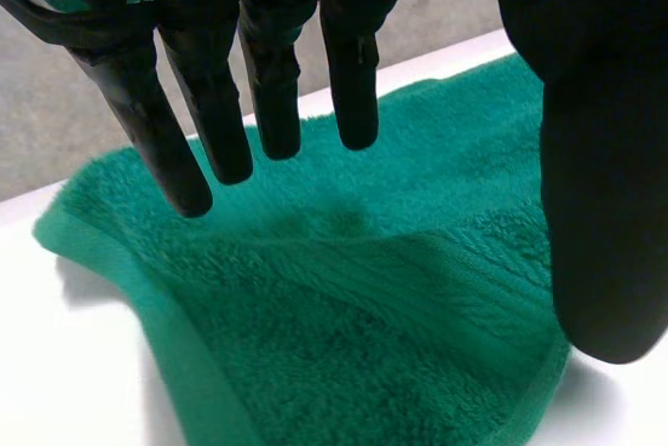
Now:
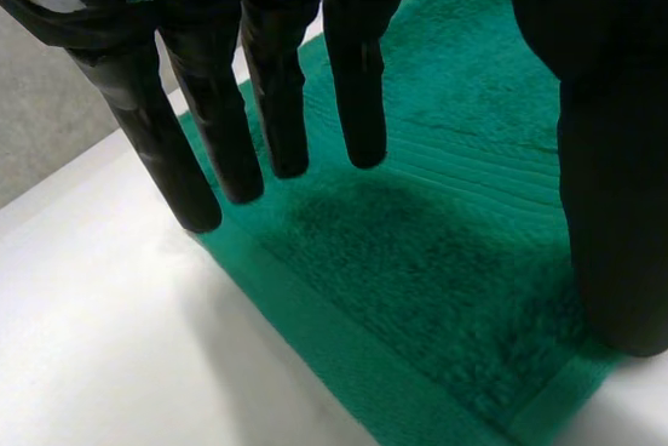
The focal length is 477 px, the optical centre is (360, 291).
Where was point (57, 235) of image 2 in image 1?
[13, 254]
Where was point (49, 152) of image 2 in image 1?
[44, 166]
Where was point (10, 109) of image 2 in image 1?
[17, 119]
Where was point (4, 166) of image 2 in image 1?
out of view
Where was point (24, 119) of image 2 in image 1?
[28, 131]
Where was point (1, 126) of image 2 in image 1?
[3, 133]
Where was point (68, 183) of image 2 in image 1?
[49, 202]
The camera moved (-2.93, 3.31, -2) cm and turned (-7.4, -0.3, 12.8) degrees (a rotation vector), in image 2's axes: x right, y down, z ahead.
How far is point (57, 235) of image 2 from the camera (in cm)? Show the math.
In image 1: (13, 254)
Lens distortion: small
Without the rotation = (13, 254) rotated by (7.4, 0.3, -12.8) degrees = (8, 270)
Disparity in x = 8 - 57 = -49 px
Pixels from centre = 8 - 360 = -352 px
Depth = (focal length * move right - pixels from centre * move ahead) / disparity = (477 * (-2.93) - (-352) * (-2)) / (-49) = (-1397.61 - 704) / (-49) = -2101.61 / (-49) = 42.9 cm
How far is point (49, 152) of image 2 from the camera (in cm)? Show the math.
In image 1: (44, 166)
Lens distortion: small
Without the rotation = (44, 166) rotated by (7.4, 0.3, -12.8) degrees = (10, 175)
Disparity in x = 10 - 49 = -39 px
Pixels from centre = 10 - 360 = -350 px
Depth = (focal length * move right - pixels from centre * move ahead) / disparity = (477 * (-2.93) - (-350) * (-2)) / (-39) = (-1397.61 - 700) / (-39) = -2097.61 / (-39) = 53.8 cm
